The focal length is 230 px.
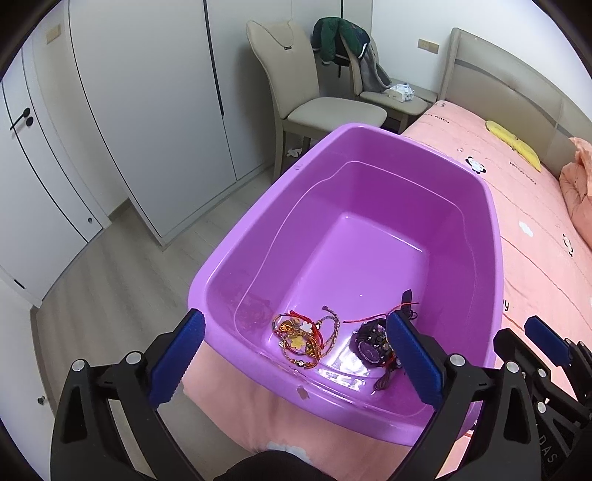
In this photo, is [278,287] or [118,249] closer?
[278,287]

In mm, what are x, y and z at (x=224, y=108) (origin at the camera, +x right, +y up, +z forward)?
(-324, 626, 850)

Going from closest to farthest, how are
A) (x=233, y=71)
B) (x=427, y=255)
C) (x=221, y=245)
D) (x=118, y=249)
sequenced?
(x=221, y=245) → (x=427, y=255) → (x=233, y=71) → (x=118, y=249)

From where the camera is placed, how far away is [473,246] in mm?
232

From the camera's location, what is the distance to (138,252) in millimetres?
1010

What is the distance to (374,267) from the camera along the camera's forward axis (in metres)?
0.38

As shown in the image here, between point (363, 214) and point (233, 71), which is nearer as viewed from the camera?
point (363, 214)

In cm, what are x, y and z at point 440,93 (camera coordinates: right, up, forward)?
(104.4, 112.6, 111.5)

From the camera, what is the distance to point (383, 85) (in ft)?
3.26

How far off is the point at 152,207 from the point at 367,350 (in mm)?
991

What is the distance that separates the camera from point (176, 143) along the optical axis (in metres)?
0.78

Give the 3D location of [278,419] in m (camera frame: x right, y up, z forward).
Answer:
(-0.025, -0.234, 0.246)

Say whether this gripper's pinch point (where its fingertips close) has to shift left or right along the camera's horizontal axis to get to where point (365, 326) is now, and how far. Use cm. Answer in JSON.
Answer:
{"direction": "right", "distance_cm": 9.3}

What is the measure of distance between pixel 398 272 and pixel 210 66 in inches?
38.67

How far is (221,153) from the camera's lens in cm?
99.8

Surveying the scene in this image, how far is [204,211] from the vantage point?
1.12 meters

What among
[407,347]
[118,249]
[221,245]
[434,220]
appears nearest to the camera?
[407,347]

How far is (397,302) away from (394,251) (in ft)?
0.33

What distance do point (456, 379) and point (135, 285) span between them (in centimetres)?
120.9

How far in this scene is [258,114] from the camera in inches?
39.71

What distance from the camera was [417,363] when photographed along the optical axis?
0.07m

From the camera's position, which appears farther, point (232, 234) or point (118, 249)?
point (118, 249)

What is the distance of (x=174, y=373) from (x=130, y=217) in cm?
150.7

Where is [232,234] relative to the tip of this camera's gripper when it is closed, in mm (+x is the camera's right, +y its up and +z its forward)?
(-54, 46, 56)

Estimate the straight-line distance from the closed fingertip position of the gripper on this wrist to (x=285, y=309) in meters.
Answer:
0.21

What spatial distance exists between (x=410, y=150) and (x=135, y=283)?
47.03 inches

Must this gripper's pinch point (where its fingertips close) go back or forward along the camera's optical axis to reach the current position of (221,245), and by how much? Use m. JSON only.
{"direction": "forward", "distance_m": 0.049}
